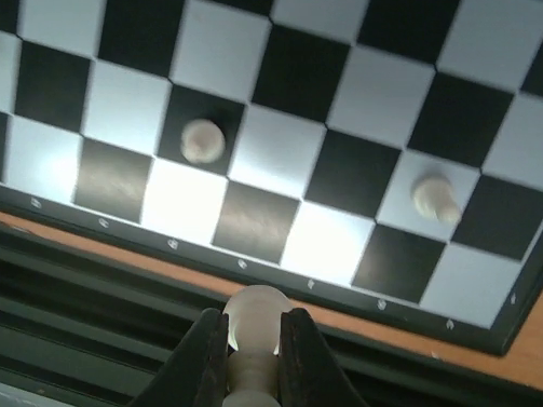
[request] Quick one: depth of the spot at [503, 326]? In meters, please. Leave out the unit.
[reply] 0.190
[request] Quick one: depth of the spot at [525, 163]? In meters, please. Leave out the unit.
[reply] 0.166
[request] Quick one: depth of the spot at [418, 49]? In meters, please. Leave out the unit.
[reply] 0.153
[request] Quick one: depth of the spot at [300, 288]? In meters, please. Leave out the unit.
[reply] 0.189
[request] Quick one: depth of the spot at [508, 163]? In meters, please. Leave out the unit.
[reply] 0.166
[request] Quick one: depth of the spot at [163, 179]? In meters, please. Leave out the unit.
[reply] 0.175
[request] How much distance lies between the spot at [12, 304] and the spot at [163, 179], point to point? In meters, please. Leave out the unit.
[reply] 0.123
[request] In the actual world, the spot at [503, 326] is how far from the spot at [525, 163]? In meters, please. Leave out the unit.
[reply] 0.073
